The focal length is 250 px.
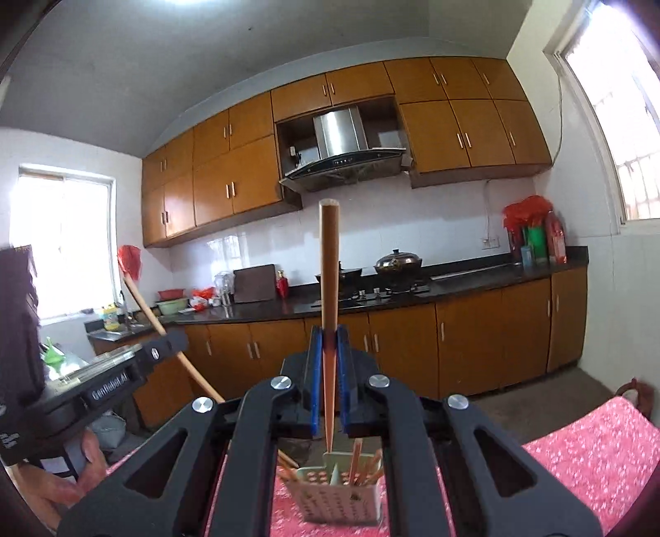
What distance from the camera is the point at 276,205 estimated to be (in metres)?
1.762

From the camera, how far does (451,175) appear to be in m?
1.537

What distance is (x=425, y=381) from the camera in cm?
133.9

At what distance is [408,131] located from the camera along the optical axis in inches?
57.14

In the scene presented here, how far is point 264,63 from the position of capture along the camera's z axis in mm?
1523

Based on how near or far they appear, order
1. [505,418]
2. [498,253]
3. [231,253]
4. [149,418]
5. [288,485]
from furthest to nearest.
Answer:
[231,253] → [498,253] → [149,418] → [505,418] → [288,485]

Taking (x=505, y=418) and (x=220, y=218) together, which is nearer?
(x=505, y=418)

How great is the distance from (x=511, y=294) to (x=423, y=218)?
0.888m

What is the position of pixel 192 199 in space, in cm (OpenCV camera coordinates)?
(-116.1, -58.3, 186.6)

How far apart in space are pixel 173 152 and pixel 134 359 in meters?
2.540

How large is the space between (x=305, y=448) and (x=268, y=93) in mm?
2509

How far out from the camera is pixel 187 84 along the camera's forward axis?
1437 millimetres

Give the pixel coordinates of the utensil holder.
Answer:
(340, 492)

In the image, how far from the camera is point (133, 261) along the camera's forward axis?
185.0cm

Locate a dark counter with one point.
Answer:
[474,279]

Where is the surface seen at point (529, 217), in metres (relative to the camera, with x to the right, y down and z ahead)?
(1.423, -0.362, 1.385)

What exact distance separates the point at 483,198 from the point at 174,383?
9.349 ft

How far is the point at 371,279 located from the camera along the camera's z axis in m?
1.813

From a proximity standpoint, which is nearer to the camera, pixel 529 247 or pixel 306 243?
pixel 529 247
